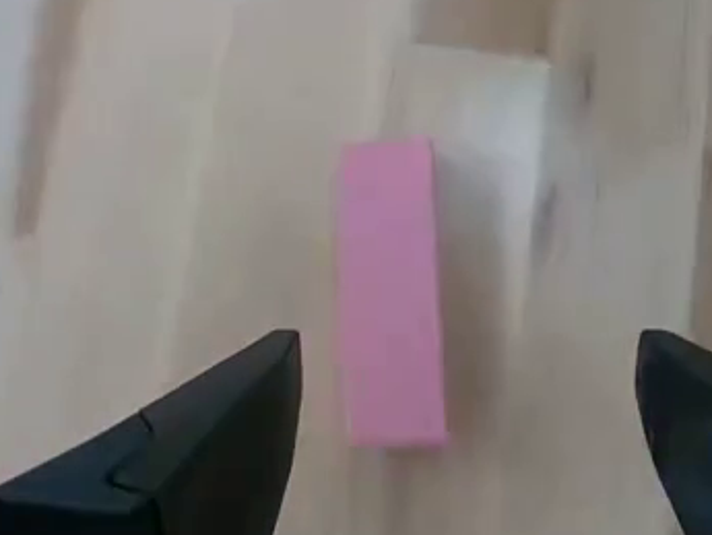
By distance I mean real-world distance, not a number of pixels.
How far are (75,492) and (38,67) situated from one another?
0.168m

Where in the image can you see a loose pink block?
(389, 290)

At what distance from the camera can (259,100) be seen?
0.188 m

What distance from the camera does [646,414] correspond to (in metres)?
0.099

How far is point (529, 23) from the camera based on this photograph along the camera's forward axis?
0.601 feet

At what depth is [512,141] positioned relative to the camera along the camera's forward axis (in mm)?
181

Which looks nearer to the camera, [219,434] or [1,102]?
[219,434]

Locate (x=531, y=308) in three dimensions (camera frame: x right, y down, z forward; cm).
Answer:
(4.7, 1.1, 17.6)

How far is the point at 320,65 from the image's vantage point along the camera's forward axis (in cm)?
18.8

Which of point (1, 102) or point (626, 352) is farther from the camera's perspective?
point (1, 102)

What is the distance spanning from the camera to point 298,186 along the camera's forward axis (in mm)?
185

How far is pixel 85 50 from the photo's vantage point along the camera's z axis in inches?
7.65

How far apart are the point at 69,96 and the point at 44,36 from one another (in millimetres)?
20

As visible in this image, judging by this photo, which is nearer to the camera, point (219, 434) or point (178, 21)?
point (219, 434)

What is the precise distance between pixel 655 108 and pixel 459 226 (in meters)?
0.064

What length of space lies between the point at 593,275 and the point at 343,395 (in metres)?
0.074

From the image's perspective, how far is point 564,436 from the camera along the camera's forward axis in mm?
173

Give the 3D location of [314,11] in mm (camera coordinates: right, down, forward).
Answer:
(-11, -73, 189)
